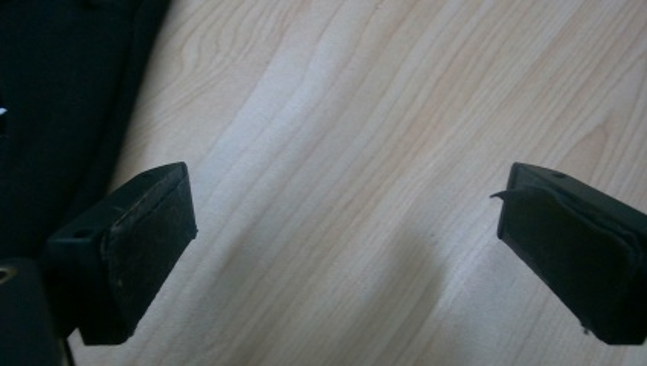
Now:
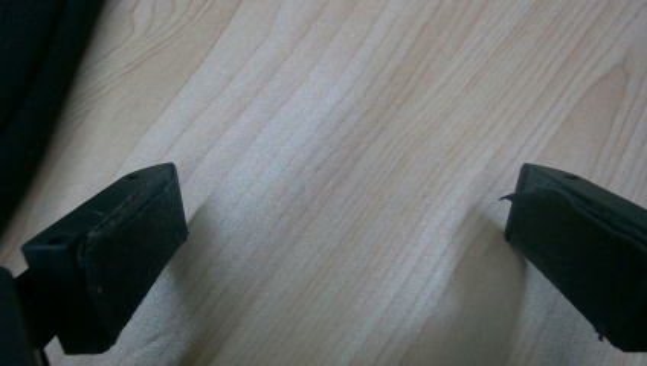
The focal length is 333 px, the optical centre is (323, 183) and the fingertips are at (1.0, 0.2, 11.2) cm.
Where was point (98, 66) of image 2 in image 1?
[152, 102]
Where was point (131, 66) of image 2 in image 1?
[182, 103]
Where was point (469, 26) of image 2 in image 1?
[477, 82]
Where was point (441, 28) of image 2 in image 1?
[453, 82]
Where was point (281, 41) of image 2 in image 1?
[314, 87]
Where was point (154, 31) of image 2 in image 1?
[201, 70]
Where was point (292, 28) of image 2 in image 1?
[323, 75]
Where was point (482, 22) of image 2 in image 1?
[489, 78]
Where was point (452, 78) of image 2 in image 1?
[460, 130]
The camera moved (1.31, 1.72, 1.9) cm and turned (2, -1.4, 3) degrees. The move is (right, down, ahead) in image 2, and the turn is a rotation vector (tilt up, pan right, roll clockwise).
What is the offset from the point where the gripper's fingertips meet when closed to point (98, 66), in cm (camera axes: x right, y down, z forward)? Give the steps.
Same point in image 1: (152, 102)
Lens distortion: small
Without the rotation = (152, 102) rotated by (-2, 1.4, -3) degrees = (160, 124)
Shift in x = 160 - 98 = 62 px
Pixels from centre = 160 - 323 = -163 px
Depth = (focal length * move right - pixels from centre * move ahead) / shift = (333 * 1.31 - (-163) * 1.9) / 62 = (436.23 - (-309.7)) / 62 = 745.93 / 62 = 12.0 cm
Right of the camera = (x - centre x) * depth / focal length = (98 - 323) * 12.0 / 333 = -8.1 cm
Down from the camera = (y - centre y) * depth / focal length = (66 - 183) * 12.0 / 333 = -4.2 cm
From the fingertips = (right, down, depth) - fingertips = (-8.1, -4.2, 12.0) - (1.0, 0.2, 11.2) = (-9.1, -4.4, 0.8) cm
Between the fingers? no
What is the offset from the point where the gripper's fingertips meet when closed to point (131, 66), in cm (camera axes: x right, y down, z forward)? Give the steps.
Same point in image 1: (182, 103)
Lens distortion: small
Without the rotation = (182, 103) rotated by (-2, 1.4, -3) degrees = (189, 123)
Shift in x = 189 - 131 = 58 px
Pixels from centre = 189 - 323 = -134 px
Depth = (focal length * move right - pixels from centre * move ahead) / shift = (333 * 1.31 - (-134) * 1.9) / 58 = (436.23 - (-254.6)) / 58 = 690.83 / 58 = 11.9 cm
Right of the camera = (x - centre x) * depth / focal length = (131 - 323) * 11.9 / 333 = -6.9 cm
Down from the camera = (y - centre y) * depth / focal length = (66 - 183) * 11.9 / 333 = -4.2 cm
From the fingertips = (right, down, depth) - fingertips = (-6.9, -4.2, 11.9) - (1.0, 0.2, 11.2) = (-7.9, -4.4, 0.7) cm
Between the fingers? no
